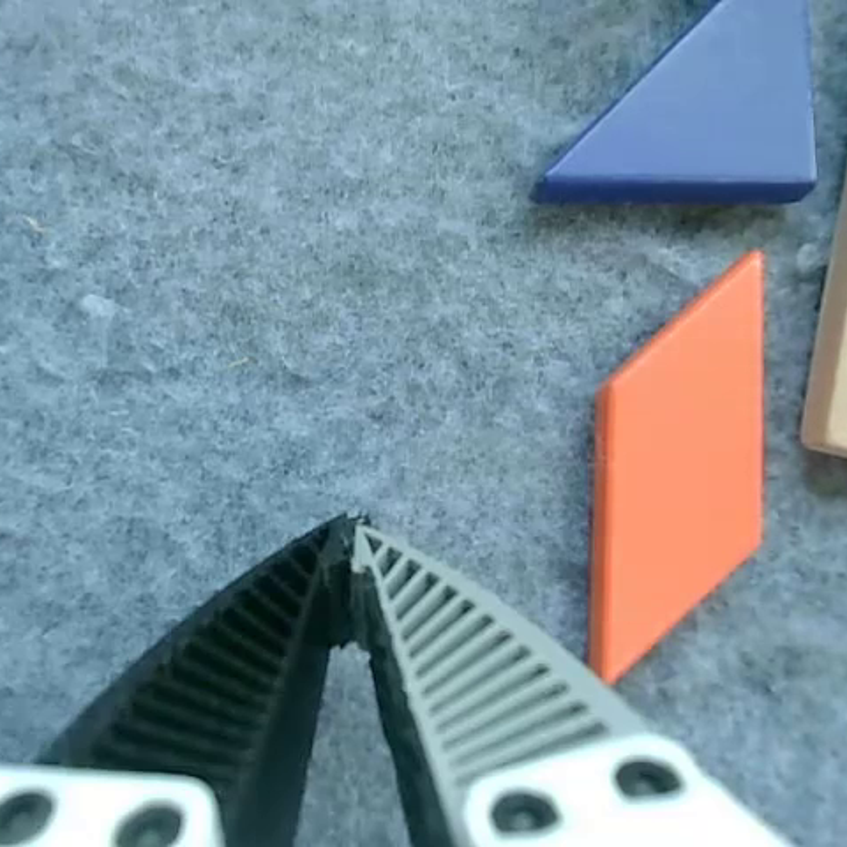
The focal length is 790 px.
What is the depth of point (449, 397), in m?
0.14
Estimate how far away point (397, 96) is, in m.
0.14
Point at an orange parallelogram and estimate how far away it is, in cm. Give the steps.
Pixel: (678, 466)
Edges: (595, 466), (763, 466)
Size in pixels = 763 - 595 = 168 px
Physical size ~ 2.6 cm
Depth = focal length * physical size / size in pixels = 790 * 2.6 / 168 = 12.2 cm
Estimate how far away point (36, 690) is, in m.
0.13
